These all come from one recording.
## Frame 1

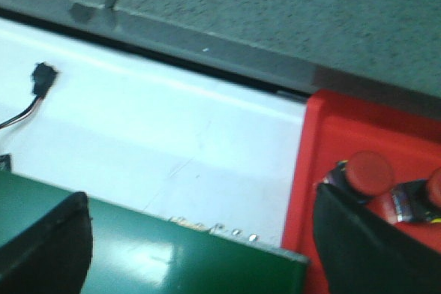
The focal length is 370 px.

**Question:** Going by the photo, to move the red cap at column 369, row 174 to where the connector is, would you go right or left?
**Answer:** left

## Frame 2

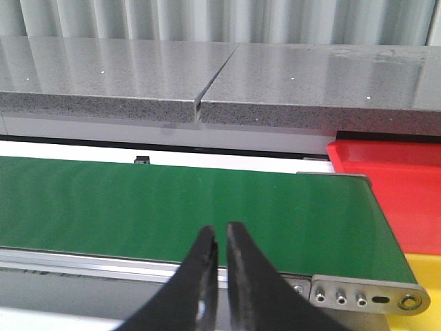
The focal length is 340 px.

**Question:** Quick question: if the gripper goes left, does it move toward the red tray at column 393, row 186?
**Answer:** no

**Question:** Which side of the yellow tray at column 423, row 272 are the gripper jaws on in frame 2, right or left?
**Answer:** left

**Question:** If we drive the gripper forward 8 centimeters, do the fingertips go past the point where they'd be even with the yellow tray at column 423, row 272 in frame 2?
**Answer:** no

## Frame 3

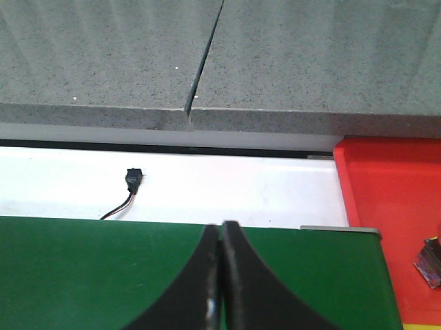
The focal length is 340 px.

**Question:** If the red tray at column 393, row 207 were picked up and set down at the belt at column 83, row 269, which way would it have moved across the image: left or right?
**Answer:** left

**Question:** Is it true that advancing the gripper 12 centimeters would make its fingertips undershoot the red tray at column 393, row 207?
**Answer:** yes

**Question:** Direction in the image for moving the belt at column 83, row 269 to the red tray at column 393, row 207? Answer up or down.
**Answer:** up

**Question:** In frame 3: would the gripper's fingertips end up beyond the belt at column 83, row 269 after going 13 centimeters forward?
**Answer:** no

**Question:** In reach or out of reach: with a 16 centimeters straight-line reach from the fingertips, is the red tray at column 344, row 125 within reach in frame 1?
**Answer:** no

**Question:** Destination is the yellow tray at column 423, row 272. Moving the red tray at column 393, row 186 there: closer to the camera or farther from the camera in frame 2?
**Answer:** closer

